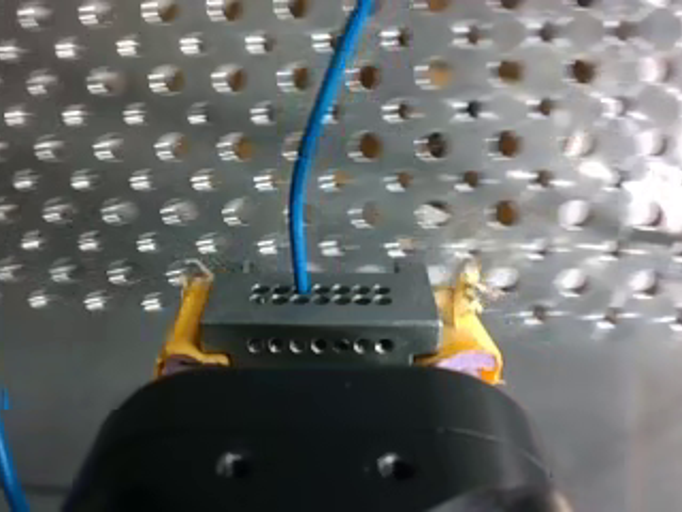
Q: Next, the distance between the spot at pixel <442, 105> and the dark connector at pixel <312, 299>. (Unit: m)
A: ~0.092 meters
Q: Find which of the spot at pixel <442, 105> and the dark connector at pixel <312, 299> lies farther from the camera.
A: the spot at pixel <442, 105>
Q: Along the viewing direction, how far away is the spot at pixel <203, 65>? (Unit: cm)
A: ~19.3 centimeters
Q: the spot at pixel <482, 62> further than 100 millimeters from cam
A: yes
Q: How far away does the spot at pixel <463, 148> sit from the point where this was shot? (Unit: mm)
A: ~189 millimeters
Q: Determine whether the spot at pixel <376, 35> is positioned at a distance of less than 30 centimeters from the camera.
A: yes
